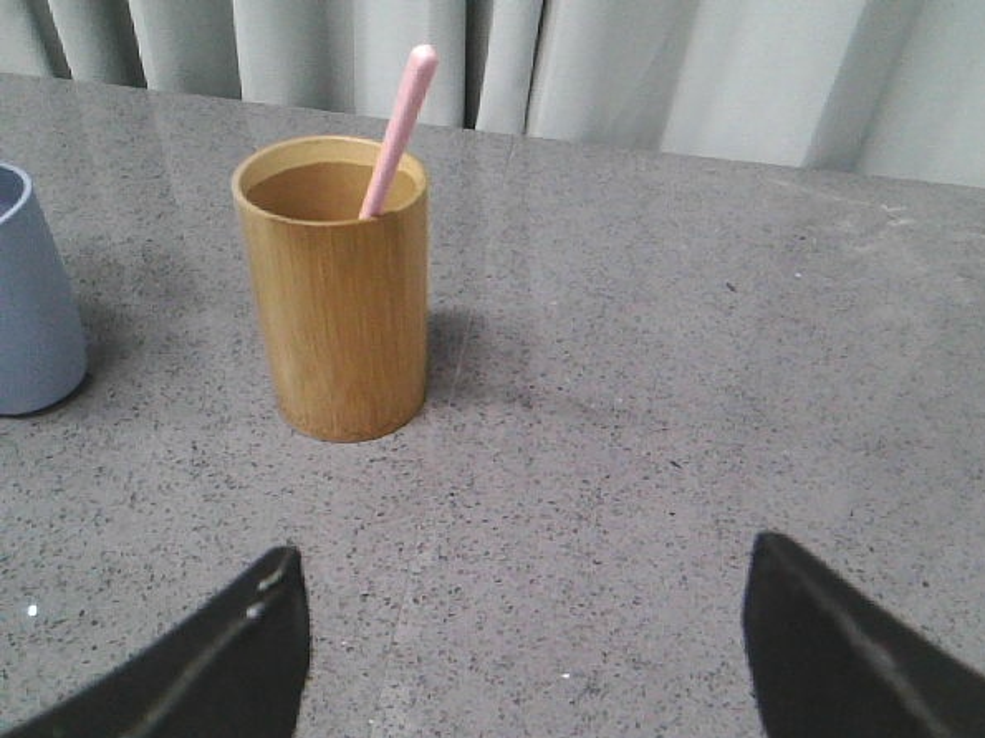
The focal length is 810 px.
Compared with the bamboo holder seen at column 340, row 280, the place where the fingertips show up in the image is lower.
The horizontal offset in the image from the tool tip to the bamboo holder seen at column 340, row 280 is 8.2 cm left.
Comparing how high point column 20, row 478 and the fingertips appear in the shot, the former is higher.
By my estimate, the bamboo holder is 34.2 cm from the camera.
